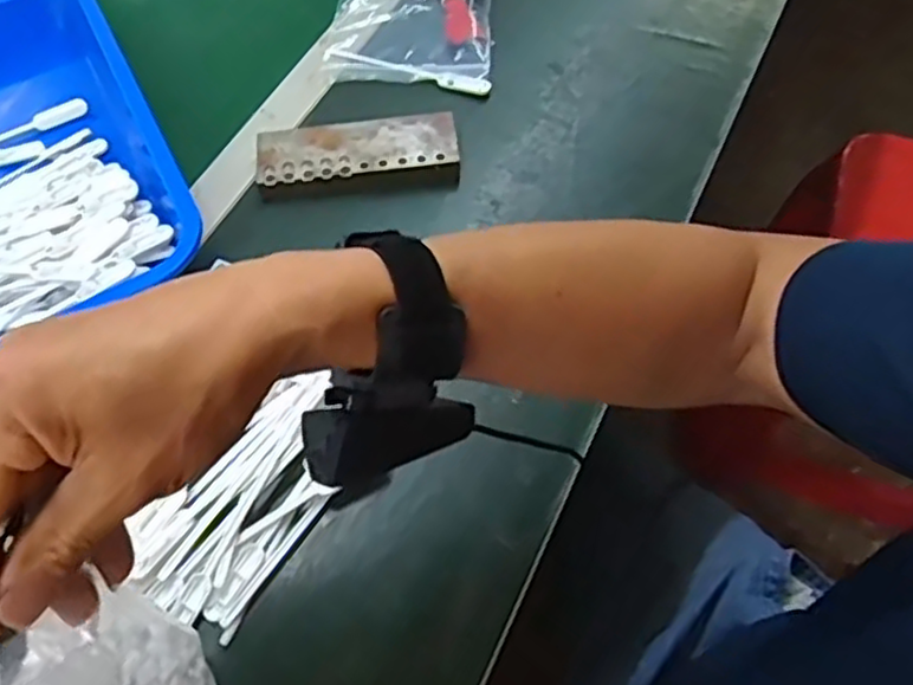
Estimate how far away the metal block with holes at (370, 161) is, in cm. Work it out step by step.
Edges: (255, 165), (459, 146)
Real span ≈ 15.5 cm
Span in the image = √((459 − 255)² + (165 − 146)²) = 205 px
Focal length ≈ 800 px
Depth = focal length × real span / span in the image = 800 × 15.5 / 205 = 60.5 cm
